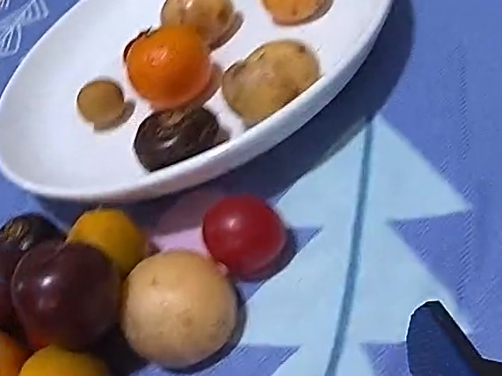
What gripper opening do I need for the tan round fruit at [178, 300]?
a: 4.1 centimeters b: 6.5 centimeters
a
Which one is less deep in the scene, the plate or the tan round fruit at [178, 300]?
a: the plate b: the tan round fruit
b
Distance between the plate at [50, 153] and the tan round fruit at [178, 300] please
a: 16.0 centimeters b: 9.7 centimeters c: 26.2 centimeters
a
